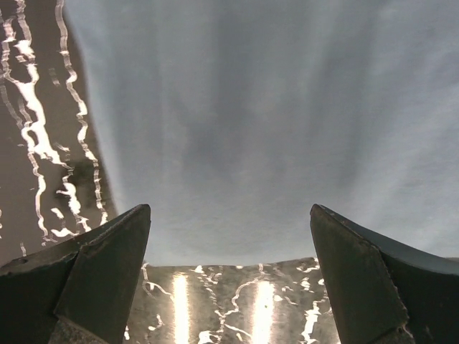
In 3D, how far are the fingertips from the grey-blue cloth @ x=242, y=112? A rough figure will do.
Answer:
6 centimeters, roughly.
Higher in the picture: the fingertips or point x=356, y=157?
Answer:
In the picture, point x=356, y=157 appears higher than the fingertips.
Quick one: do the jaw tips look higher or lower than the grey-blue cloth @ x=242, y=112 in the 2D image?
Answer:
The jaw tips are lower in the 2D image.
